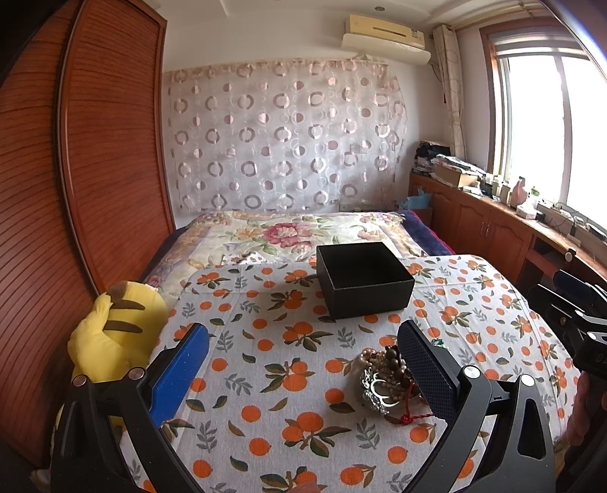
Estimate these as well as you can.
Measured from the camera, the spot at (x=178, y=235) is 1.20 metres away.
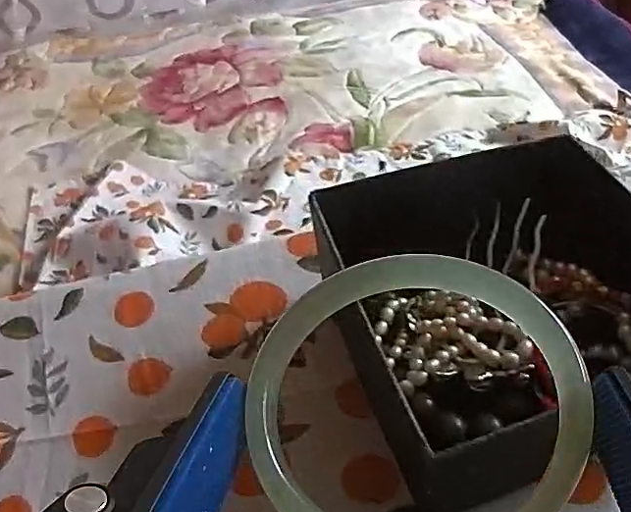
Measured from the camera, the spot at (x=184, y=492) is 0.09 metres away.
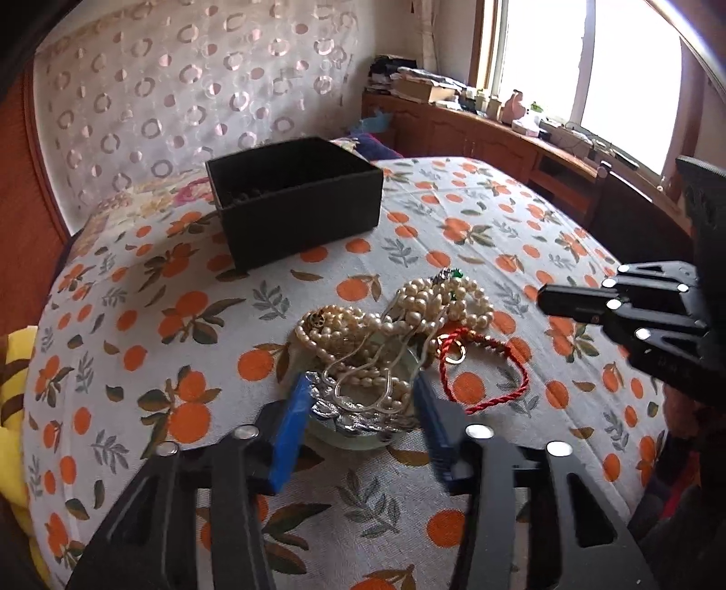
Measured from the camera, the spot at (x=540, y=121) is 1.10 metres away.
